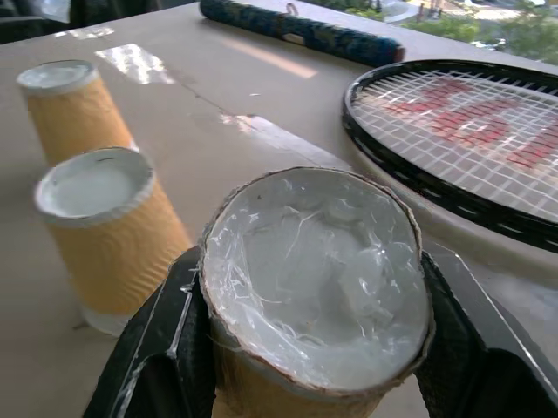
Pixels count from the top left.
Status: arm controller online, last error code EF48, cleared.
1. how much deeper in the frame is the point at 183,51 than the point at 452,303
44.6 centimetres
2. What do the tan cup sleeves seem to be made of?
Ridged paper or cardboard
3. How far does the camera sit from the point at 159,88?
42.3 centimetres
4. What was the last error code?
The last error code was EF48.
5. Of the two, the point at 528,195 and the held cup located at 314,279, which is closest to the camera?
the held cup located at 314,279
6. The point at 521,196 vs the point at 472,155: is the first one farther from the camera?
nope
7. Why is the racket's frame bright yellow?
The racket's frame is not yellow; it is black.
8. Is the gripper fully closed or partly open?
Partly open, around a cup
